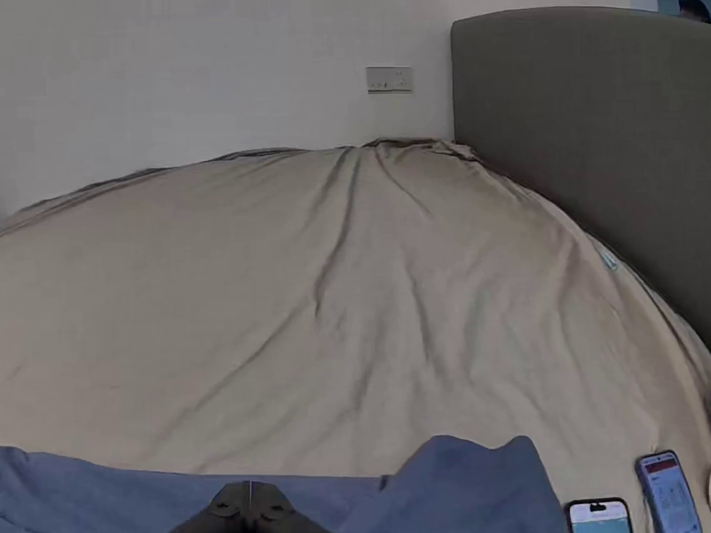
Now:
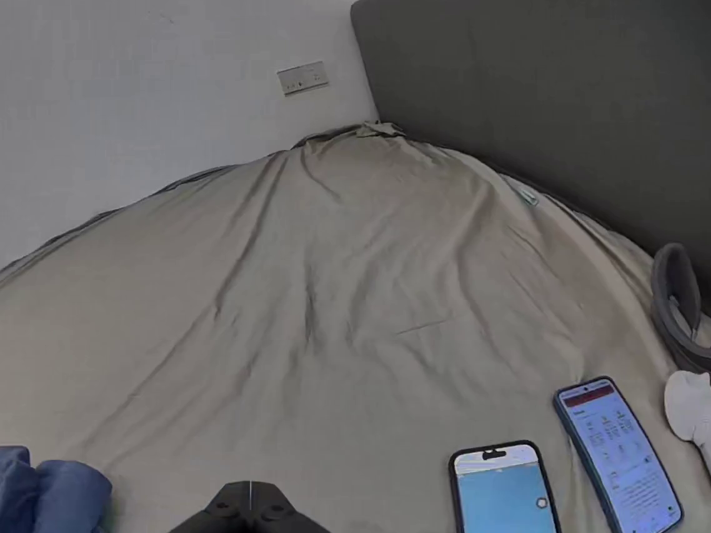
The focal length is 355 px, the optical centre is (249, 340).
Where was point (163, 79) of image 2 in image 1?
[247, 45]
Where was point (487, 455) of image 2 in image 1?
[592, 507]
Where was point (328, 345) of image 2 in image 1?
[448, 372]
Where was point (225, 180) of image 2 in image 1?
[293, 163]
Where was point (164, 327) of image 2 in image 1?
[251, 311]
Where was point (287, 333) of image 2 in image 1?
[402, 349]
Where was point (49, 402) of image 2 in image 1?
[97, 372]
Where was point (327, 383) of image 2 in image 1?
[452, 413]
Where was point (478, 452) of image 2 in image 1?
[586, 503]
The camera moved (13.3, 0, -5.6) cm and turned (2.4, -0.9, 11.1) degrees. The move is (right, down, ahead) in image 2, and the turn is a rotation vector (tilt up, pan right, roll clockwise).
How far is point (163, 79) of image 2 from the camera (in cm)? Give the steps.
Same point in image 1: (247, 45)
Lens distortion: too large to triangulate
Estimated depth: about 106.8 cm
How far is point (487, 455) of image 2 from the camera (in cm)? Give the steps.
Same point in image 1: (592, 507)
Lens distortion: too large to triangulate
Estimated depth: about 23.3 cm
